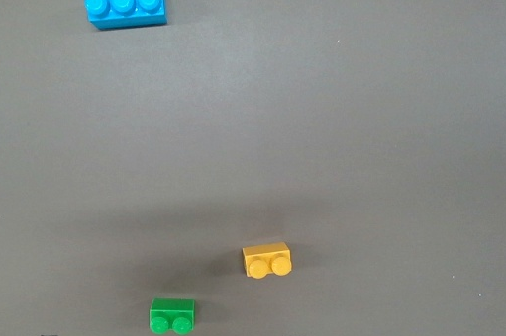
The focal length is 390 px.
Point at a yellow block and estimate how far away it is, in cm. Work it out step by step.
Position in the image: (266, 259)
Edges: (245, 263), (290, 257)
Size in pixels = sqrt((290 - 245)^2 + (263 - 257)^2) = 45 px
Actual size ≈ 6.1 cm
Distance from the camera = focal length * actual size / size in pixels = 390 * 6.1 / 45 = 52.9 cm
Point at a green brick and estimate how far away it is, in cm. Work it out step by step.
Position in the image: (173, 315)
Edges: (149, 315), (194, 317)
Size in pixels = sqrt((194 - 149)^2 + (317 - 315)^2) = 45 px
Actual size ≈ 6.3 cm
Distance from the camera = focal length * actual size / size in pixels = 390 * 6.3 / 45 = 54.6 cm
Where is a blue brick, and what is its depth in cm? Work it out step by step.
Position in the image: (119, 9)
Edges: (87, 10), (164, 4)
Size in pixels = sqrt((164 - 87)^2 + (10 - 4)^2) = 77 px
Actual size ≈ 9.2 cm
Distance from the camera = focal length * actual size / size in pixels = 390 * 9.2 / 77 = 46.6 cm
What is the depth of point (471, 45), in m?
0.50
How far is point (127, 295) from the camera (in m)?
0.58
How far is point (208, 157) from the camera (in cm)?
53.4
